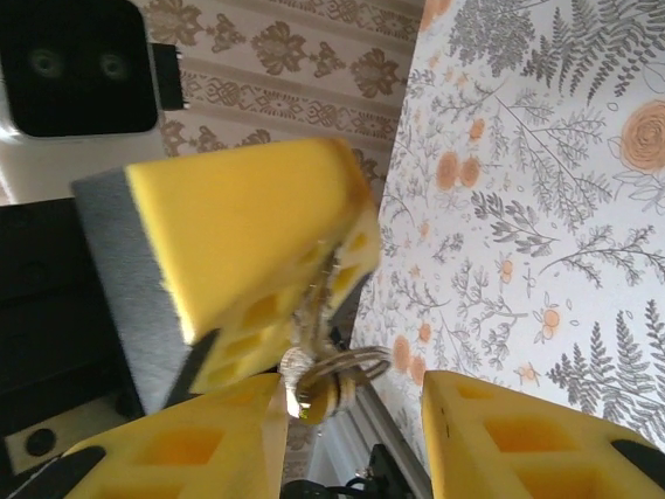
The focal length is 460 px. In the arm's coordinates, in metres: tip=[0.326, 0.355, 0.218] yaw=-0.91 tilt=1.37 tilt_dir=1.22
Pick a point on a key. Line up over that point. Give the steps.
Key: at (312, 295)
Where the gripper would land: (355, 392)
Gap right in the picture ≈ 0.006 m (measured parallel to the ground, though from here the point appears left of the landing spot)
Gap up in the picture ≈ 0.018 m
Picture right, in the arm's axes = (cos(yaw), sin(yaw)) = (cos(-0.91), sin(-0.91)) = (0.614, -0.790)
Picture up, in the arm's axes = (-sin(yaw), cos(yaw)) = (0.790, 0.614)
Move = gap right × picture right + gap up × picture up = 0.006 × (0.614, -0.790) + 0.018 × (0.790, 0.614) = (0.018, 0.006) m
Target = tip + move = (0.326, 0.355) + (0.018, 0.006) = (0.344, 0.361) m
Length of the move = √(0.018² + 0.006²) = 0.019 m
Lined up already (within 0.02 m)? 0.019 < 0.02, so yes
